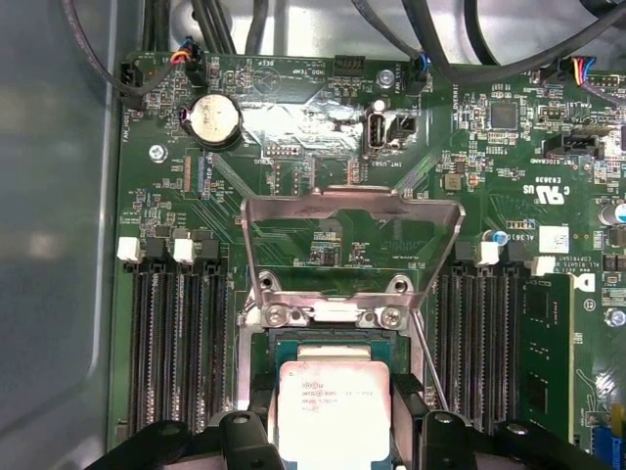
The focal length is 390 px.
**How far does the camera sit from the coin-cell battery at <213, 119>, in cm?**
Around 15.8 cm.

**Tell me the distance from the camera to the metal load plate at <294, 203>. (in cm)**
Depth: 16.2 cm.

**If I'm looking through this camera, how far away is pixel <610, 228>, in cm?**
Its depth is about 16.7 cm.

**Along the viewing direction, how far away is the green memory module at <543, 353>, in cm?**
I'd say 14.3 cm.

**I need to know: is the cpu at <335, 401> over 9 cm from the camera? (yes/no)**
yes

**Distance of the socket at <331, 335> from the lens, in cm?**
Around 15.7 cm.

